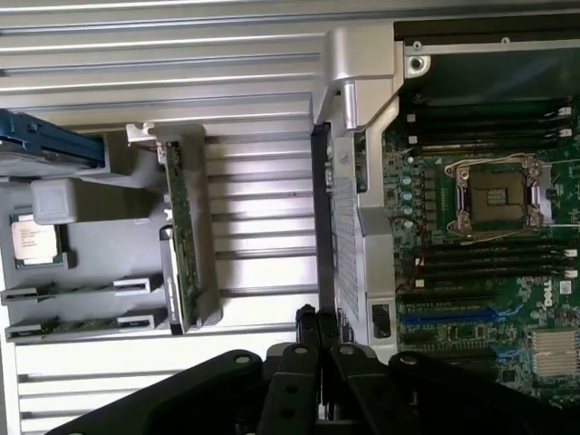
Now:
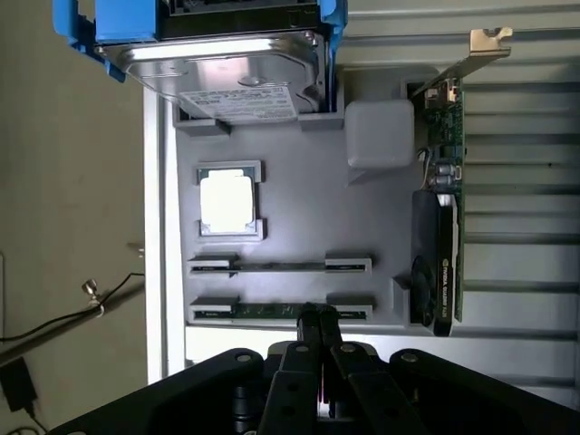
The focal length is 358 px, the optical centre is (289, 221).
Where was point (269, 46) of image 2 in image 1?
out of view
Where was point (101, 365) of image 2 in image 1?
hidden
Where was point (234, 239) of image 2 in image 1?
[45, 270]
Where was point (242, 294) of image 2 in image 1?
[60, 314]
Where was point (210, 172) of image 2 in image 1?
[20, 217]
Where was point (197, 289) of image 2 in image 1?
[19, 313]
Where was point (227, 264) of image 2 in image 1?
[36, 291]
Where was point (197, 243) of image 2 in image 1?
[15, 275]
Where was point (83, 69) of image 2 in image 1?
out of view
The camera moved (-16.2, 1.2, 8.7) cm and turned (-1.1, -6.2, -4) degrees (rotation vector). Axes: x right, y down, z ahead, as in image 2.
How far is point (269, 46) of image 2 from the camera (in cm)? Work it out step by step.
Same point in image 1: out of view, so can't triangulate
Depth ≈ 14.8 cm
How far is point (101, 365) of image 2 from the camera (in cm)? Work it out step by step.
Same point in image 1: hidden, so can't triangulate
Depth ≈ 124.1 cm
